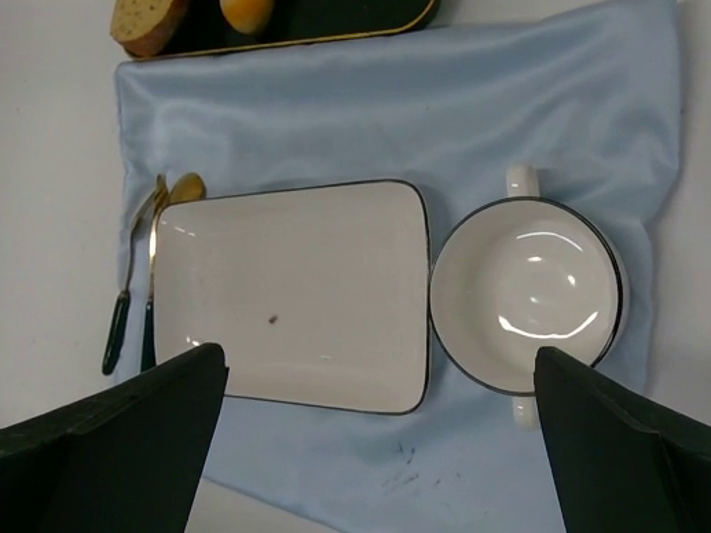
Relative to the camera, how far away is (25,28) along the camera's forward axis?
0.631 metres

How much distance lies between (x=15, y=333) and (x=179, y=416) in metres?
0.609

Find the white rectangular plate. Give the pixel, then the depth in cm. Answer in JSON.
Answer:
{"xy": [290, 291], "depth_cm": 40.7}

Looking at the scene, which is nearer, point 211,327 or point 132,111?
point 211,327

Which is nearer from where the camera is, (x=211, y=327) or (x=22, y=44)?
(x=211, y=327)

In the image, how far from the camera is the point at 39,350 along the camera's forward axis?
603 millimetres

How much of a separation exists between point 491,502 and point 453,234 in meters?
0.175

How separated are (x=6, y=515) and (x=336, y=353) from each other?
12.31 inches

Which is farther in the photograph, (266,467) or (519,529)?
(266,467)

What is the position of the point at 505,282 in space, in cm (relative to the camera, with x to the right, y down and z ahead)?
(9.0, 1.0, 31.9)

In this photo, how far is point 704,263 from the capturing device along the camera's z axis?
281mm

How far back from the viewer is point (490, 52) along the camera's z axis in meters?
0.329

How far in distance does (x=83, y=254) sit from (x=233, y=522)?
1.005 feet

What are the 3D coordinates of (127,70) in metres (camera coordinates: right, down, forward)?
(-0.200, -0.172, 0.496)

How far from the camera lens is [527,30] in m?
0.315

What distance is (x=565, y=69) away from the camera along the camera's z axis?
30.6 cm

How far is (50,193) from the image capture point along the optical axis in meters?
0.599

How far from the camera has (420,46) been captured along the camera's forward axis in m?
0.355
